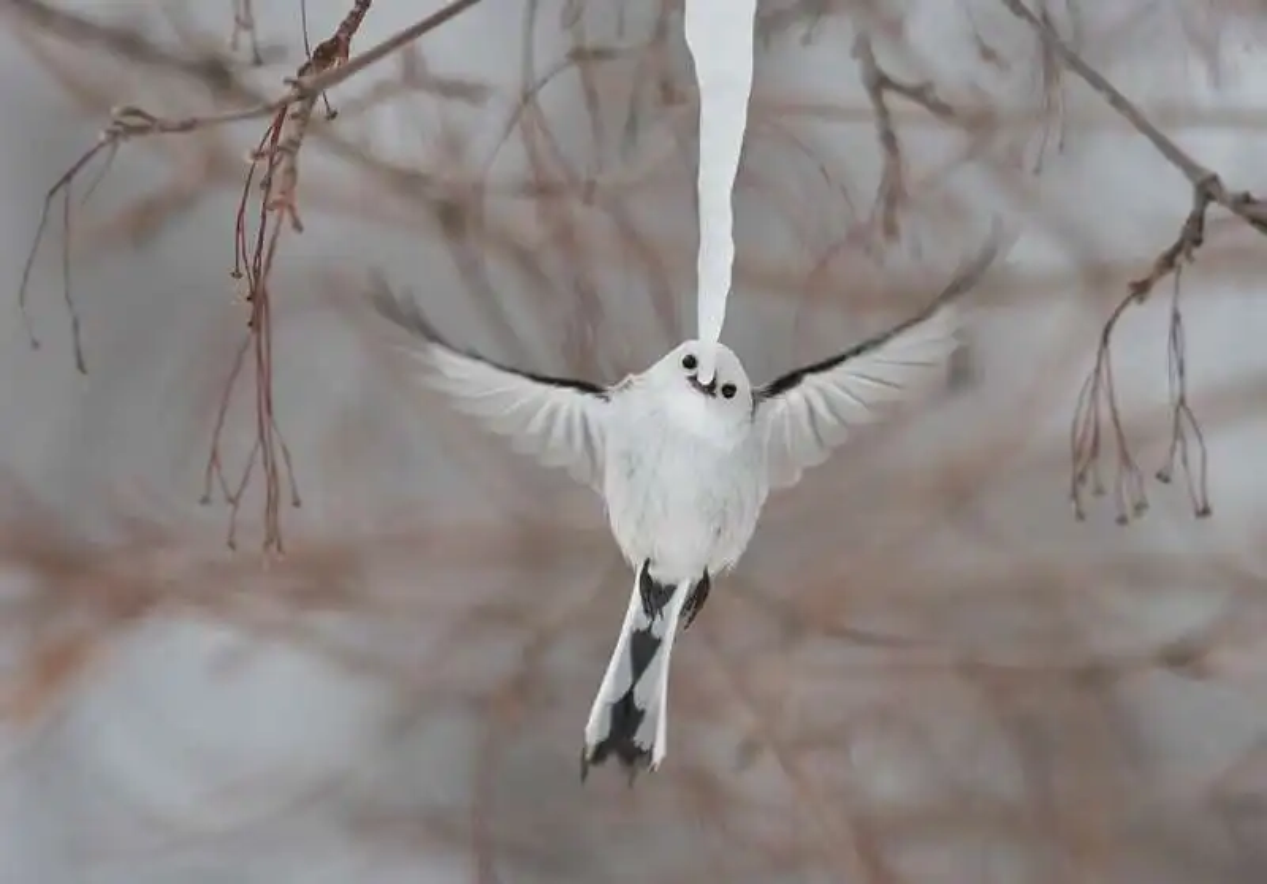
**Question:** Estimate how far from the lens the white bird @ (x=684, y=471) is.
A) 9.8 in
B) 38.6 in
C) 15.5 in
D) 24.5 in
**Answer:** C)

